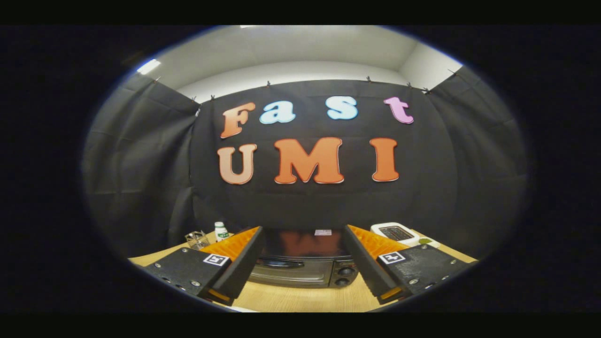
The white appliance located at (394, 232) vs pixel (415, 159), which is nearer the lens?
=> The white appliance located at (394, 232).
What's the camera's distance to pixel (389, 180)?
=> 0.722 metres.
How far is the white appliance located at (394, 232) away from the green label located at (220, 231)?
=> 0.625 metres.
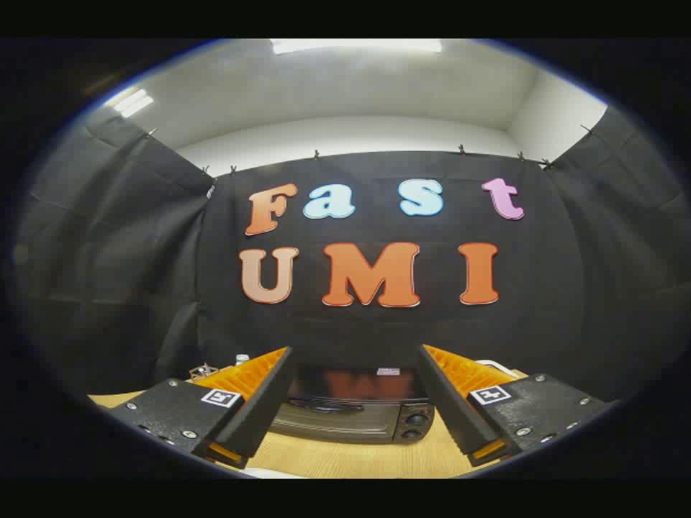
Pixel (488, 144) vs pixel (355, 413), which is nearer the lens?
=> Pixel (355, 413).
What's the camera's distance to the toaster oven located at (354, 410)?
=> 0.293 metres.
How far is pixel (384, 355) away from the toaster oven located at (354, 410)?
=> 0.516 metres.
